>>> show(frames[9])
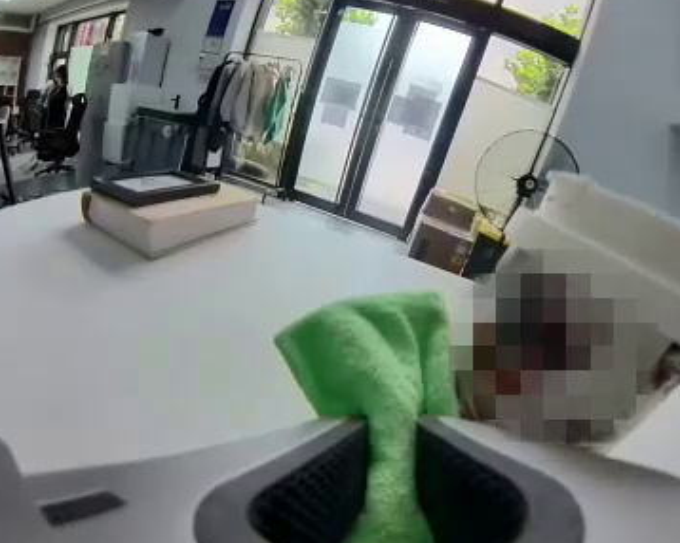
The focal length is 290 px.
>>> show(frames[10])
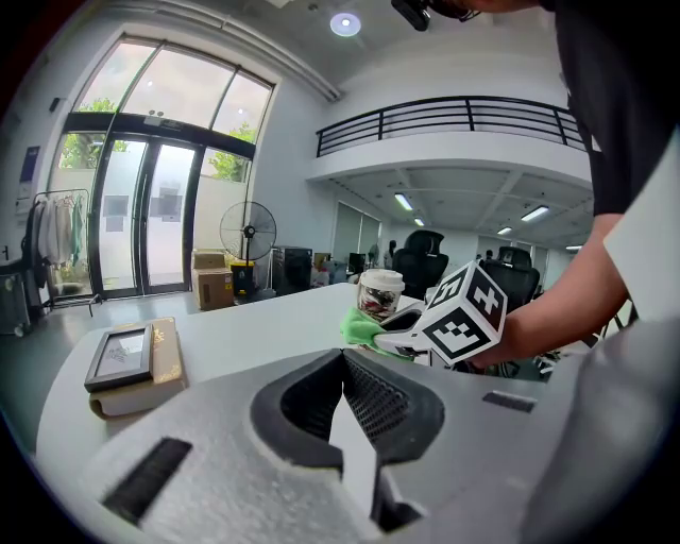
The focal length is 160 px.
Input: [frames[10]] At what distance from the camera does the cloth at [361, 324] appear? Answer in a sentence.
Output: The depth is 27 centimetres.
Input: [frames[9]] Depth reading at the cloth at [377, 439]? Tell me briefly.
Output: Estimated at 10 centimetres.
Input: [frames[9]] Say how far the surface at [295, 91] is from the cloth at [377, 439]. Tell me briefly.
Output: Close to 354 centimetres.
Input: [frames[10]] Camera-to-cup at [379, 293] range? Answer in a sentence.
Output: I'd say 29 centimetres.
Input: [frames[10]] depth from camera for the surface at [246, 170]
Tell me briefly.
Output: About 253 centimetres from the camera.
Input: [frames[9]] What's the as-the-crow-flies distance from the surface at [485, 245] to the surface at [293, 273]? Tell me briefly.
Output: About 243 centimetres, straight-line.
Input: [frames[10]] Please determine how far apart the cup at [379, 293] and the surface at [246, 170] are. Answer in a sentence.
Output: That's roughly 351 centimetres.
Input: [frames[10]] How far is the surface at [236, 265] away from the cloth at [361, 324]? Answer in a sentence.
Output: The distance is about 262 centimetres.
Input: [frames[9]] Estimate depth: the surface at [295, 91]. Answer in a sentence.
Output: It's roughly 293 centimetres from the lens.
